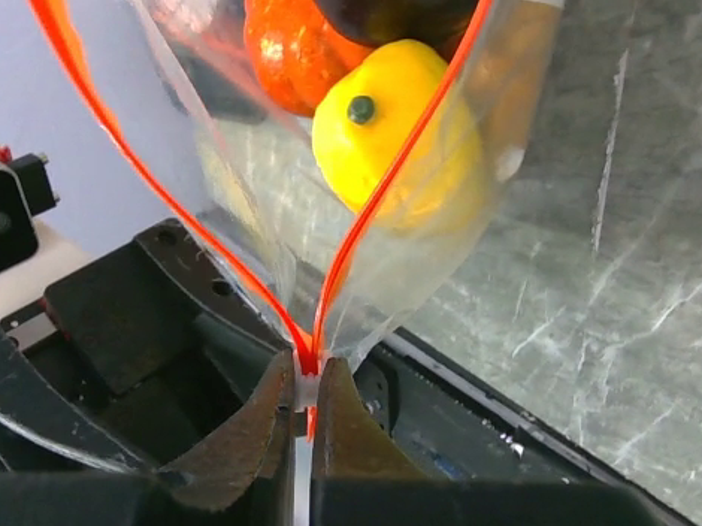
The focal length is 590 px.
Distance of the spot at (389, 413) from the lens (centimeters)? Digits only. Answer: 44.1
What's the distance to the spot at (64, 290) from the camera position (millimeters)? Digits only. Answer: 222
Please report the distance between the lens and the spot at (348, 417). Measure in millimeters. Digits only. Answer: 99
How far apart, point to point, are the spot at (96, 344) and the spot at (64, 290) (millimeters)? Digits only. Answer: 25
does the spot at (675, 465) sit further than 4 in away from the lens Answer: yes
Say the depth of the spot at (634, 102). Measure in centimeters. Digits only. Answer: 22.8
